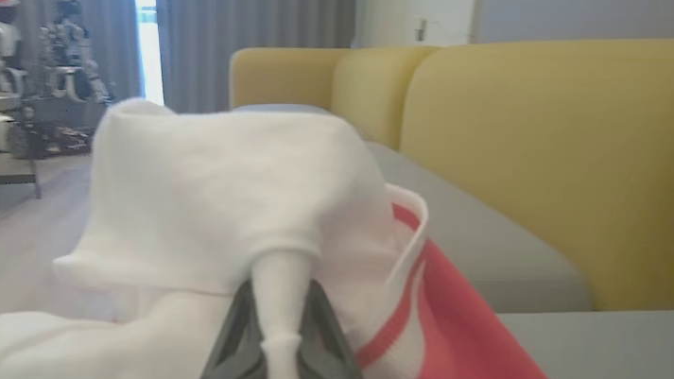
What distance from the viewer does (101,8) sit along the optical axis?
10.999ft

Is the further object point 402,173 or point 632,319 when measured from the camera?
point 402,173

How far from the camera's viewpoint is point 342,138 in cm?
10.9

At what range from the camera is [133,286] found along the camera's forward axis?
0.353 feet

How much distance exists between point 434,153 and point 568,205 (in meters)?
0.614

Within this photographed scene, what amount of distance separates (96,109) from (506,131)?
284.3cm

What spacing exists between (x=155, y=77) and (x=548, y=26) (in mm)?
2915

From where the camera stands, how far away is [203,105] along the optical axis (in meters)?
3.660

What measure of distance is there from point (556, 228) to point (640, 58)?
0.298m

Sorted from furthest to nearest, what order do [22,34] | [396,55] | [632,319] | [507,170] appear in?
1. [22,34]
2. [396,55]
3. [507,170]
4. [632,319]

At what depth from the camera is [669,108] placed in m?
0.712

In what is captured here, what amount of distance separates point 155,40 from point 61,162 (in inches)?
50.48

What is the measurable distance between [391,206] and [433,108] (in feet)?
4.649

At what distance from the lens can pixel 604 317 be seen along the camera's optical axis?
1.737 ft

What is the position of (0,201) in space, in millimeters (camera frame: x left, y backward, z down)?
(1525, -1922, 42)

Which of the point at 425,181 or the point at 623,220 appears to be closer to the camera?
the point at 623,220

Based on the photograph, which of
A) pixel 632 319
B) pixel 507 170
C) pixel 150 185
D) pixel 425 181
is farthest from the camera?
pixel 425 181

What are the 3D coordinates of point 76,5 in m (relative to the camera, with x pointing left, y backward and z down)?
(1.771, -3.097, -1.263)

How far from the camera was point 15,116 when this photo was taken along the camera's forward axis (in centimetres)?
279.7

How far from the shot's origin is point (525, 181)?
3.277ft

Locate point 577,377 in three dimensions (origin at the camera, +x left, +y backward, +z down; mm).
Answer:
(-207, -404, 163)

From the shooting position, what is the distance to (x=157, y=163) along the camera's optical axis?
0.108m

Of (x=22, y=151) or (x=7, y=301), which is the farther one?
(x=22, y=151)
